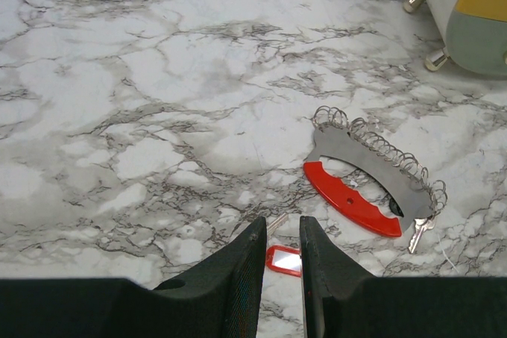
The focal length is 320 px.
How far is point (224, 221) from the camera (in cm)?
28.7
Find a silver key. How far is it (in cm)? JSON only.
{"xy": [424, 224], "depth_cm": 32.8}
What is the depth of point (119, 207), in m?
0.272
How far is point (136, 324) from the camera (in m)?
0.036
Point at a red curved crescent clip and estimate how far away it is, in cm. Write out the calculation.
Location: (345, 199)
Edge pixels: (303, 166), (396, 236)
Size in pixels = √((396 - 303)² + (236 - 166)²) = 116 px
Real size ≈ 11.3 cm
Depth = focal length · real size / size in pixels = 320 · 11.3 / 116 = 31.2 cm
